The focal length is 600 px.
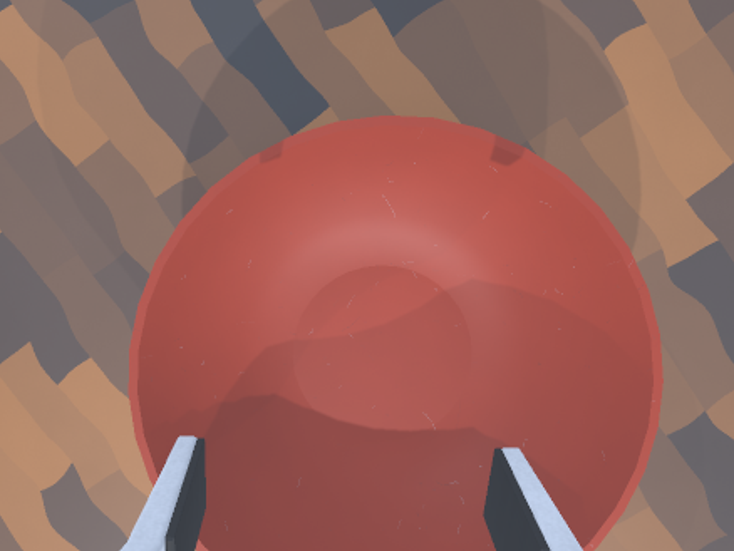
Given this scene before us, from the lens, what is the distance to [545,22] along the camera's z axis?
236mm

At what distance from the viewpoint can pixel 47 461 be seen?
0.24 m

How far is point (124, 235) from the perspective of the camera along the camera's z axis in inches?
9.30

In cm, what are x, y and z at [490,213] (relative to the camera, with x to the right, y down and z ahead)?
(4.3, -2.2, 21.6)

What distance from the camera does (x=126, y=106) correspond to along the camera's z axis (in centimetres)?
23.2

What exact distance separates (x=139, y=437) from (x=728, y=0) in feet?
0.87

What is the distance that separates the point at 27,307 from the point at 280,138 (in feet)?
0.41

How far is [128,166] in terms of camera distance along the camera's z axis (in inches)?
9.21

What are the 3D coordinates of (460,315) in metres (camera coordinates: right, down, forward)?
(0.036, 0.016, 0.240)

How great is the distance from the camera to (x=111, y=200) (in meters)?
0.23

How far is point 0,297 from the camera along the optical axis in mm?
236

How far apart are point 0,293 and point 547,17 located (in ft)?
0.80

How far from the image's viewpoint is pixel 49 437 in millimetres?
242
